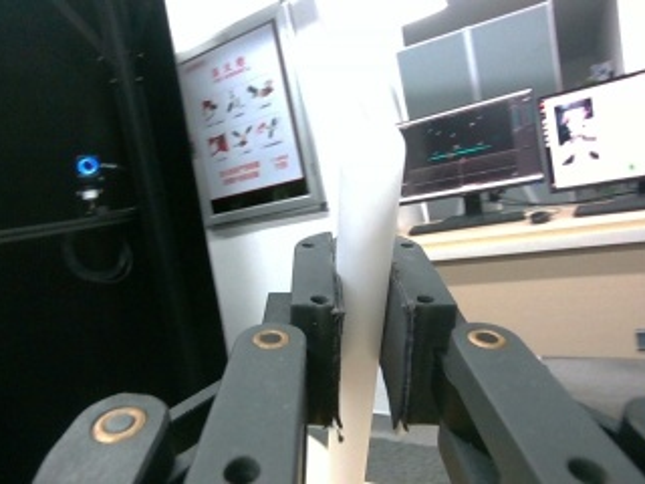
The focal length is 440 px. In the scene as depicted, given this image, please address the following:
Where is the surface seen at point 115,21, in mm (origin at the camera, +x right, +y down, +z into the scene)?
(-770, -823, 1612)

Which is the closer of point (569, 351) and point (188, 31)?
point (569, 351)

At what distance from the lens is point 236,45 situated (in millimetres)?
1689

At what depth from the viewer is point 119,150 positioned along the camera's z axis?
1.671m

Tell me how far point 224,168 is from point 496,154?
109.2 centimetres

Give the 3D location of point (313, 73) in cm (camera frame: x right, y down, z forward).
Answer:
(-3.3, -61.7, 160.4)

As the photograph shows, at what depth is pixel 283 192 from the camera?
173.4cm

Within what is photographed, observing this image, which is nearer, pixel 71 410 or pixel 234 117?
pixel 71 410

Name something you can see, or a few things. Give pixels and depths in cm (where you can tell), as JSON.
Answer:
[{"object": "poster", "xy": [248, 111], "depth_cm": 172.9}, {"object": "white utensil", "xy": [359, 152]}]

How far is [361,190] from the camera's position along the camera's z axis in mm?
85

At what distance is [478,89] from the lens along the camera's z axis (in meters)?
1.944

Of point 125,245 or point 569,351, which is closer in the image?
point 569,351

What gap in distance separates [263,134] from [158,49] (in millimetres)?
521

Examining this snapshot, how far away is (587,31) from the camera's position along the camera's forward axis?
1721 mm

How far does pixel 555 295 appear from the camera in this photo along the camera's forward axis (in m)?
1.311

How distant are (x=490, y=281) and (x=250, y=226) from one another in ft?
3.181

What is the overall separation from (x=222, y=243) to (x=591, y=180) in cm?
144.8

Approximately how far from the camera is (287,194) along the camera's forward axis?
172.4 centimetres
